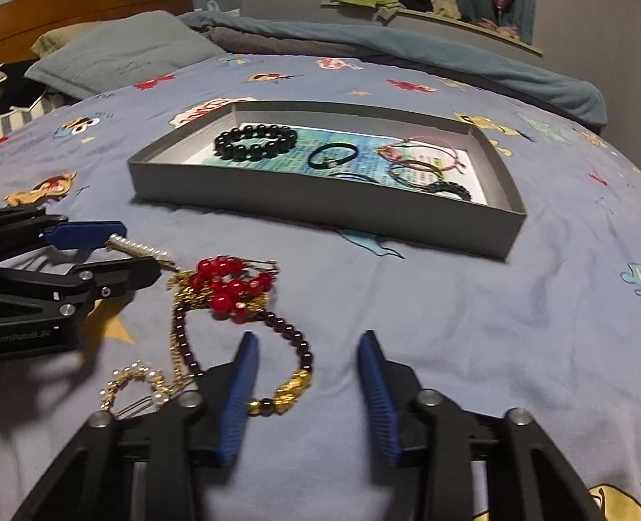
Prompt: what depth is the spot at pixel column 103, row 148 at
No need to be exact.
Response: 32 centimeters

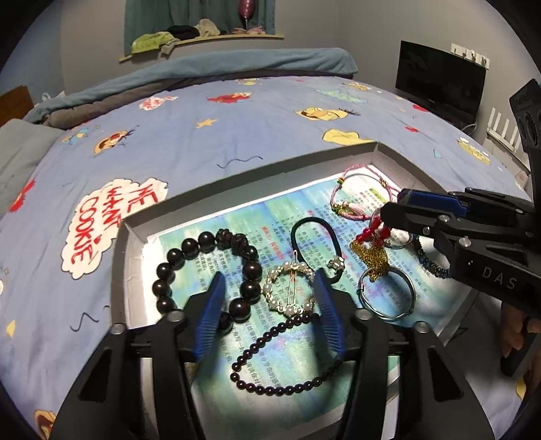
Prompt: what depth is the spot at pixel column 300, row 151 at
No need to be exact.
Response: 27 centimeters

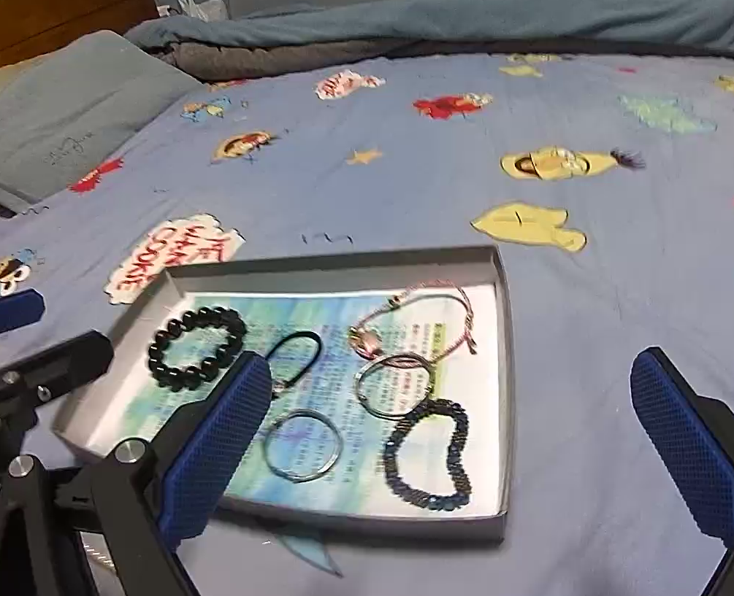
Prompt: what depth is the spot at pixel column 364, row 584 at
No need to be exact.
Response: 18 centimeters

